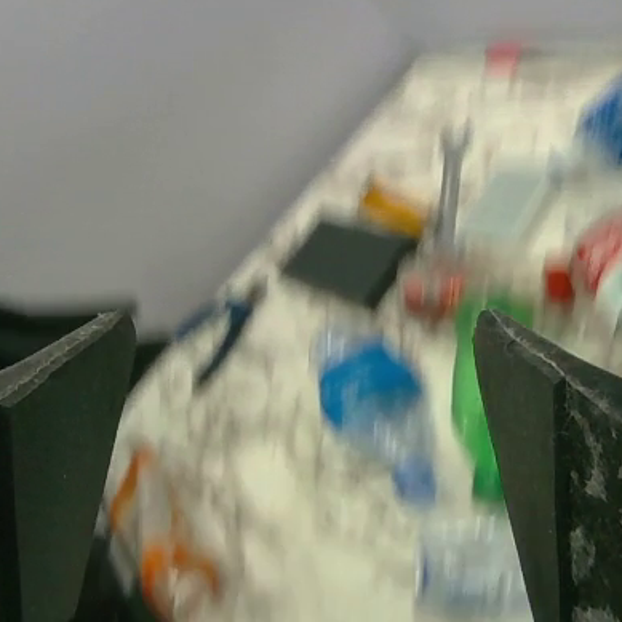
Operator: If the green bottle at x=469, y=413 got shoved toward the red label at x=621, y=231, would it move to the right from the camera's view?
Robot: Yes.
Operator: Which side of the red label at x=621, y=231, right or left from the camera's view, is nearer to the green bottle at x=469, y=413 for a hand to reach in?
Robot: Left.
